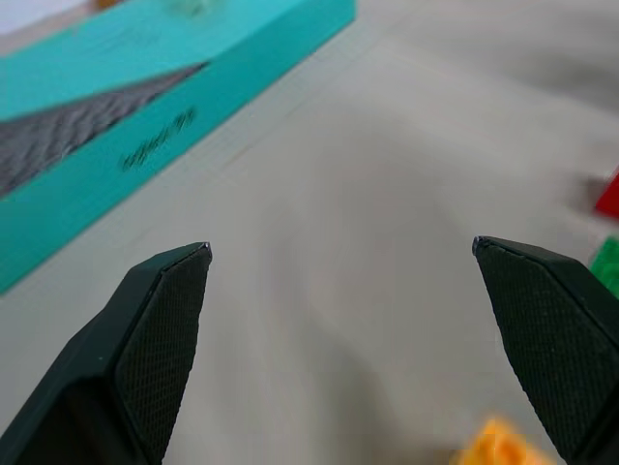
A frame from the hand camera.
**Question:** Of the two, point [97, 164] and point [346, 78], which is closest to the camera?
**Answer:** point [97, 164]

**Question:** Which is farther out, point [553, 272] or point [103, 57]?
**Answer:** point [103, 57]

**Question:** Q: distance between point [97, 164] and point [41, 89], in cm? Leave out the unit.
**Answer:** 9.1

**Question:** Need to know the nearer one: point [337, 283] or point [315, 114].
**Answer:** point [337, 283]

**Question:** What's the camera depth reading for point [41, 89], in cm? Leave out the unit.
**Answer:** 24.4

